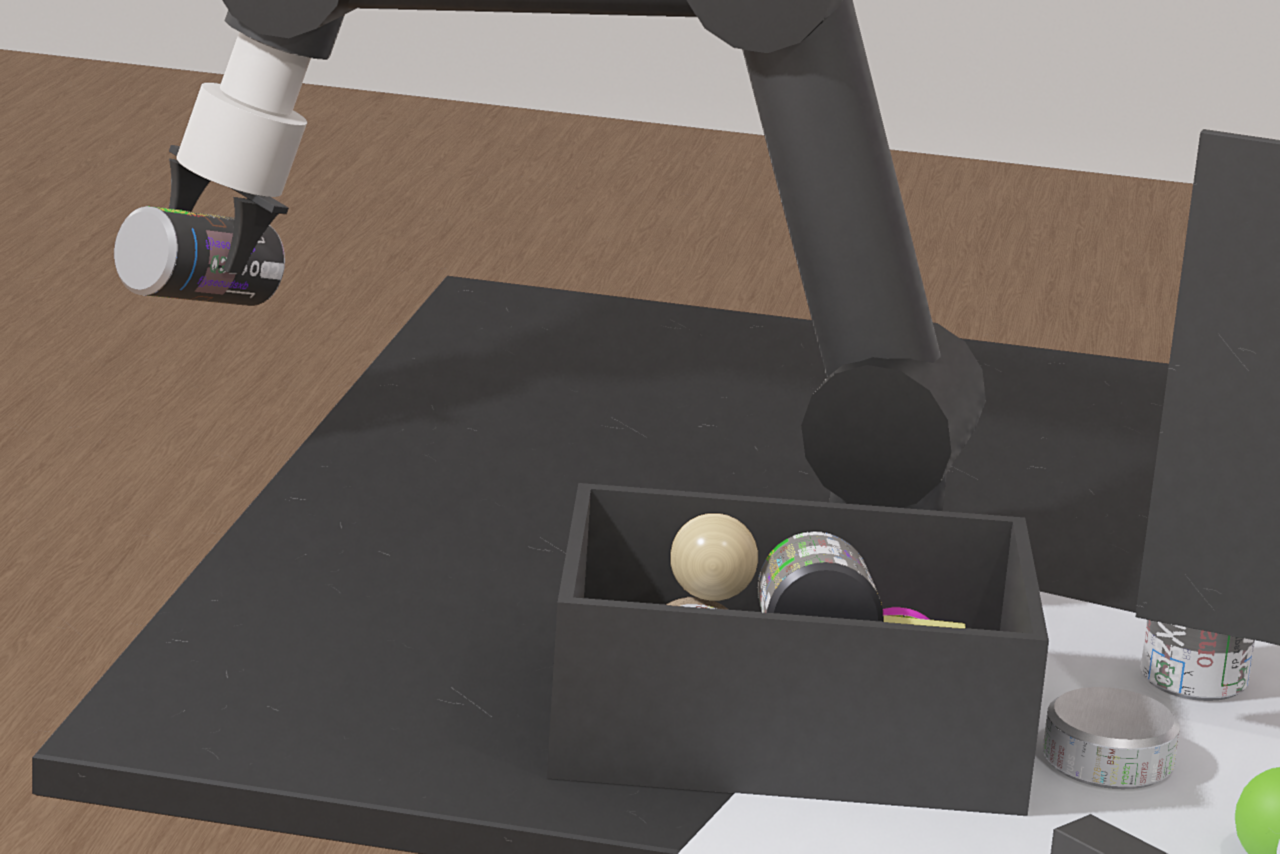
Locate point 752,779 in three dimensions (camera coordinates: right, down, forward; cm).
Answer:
(7.0, 21.9, 189.2)

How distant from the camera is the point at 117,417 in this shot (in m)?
4.675

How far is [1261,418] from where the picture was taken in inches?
75.51

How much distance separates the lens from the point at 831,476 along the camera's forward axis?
7.023 ft

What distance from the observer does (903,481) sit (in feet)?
6.971

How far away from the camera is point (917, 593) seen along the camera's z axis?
2050 millimetres

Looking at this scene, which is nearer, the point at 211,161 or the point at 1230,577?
the point at 1230,577

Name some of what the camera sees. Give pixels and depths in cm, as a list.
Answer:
- can (194, 258): 225.6 cm

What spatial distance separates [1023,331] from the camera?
17.601 ft

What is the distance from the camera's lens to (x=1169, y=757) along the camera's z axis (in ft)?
6.370

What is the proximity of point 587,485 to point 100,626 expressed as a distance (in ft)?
6.705

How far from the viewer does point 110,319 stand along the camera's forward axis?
5.103 metres

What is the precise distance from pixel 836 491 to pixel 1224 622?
307mm

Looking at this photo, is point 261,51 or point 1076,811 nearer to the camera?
point 1076,811

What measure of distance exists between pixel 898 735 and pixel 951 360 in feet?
1.231

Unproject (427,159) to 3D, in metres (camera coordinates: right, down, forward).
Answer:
(-0.430, -0.541, 6.156)

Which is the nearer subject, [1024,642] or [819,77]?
[1024,642]

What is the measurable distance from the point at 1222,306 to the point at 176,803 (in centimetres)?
71.9
